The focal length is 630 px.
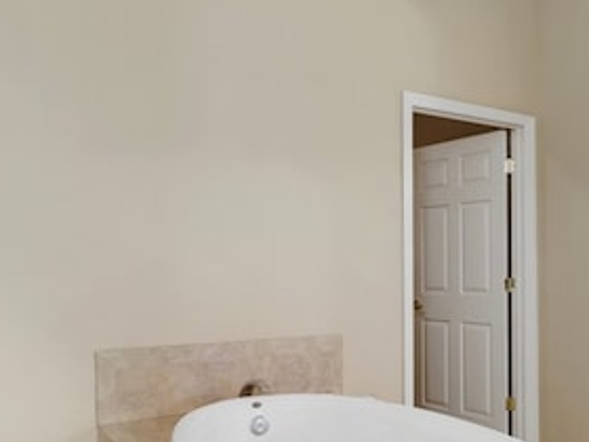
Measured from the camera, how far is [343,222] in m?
2.88

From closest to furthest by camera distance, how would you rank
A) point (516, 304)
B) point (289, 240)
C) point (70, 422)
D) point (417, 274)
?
1. point (70, 422)
2. point (289, 240)
3. point (516, 304)
4. point (417, 274)

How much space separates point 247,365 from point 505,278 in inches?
64.3

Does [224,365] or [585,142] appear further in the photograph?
[585,142]

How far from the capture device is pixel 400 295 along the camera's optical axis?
9.74ft

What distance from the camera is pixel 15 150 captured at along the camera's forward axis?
7.69 ft

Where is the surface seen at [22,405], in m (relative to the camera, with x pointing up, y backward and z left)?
(-0.64, -2.27, 0.92)

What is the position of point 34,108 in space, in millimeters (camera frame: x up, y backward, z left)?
(365, -2382, 861)

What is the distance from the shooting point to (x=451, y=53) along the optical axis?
326 centimetres

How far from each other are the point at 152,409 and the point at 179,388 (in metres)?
0.12

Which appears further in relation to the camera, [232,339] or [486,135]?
[486,135]

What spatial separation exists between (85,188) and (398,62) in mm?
1551

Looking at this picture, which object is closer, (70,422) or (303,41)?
(70,422)

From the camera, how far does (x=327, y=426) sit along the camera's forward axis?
2.20 m

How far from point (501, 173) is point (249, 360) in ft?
5.99

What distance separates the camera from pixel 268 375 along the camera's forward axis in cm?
263

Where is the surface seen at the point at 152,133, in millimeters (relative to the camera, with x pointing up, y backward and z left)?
(312, -2538, 512)

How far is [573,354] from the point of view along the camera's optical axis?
315 centimetres

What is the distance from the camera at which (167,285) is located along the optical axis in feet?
8.22

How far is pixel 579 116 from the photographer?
326 centimetres

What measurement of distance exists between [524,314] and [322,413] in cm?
162

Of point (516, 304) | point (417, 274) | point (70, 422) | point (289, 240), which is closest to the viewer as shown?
point (70, 422)

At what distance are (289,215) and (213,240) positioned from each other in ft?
1.16
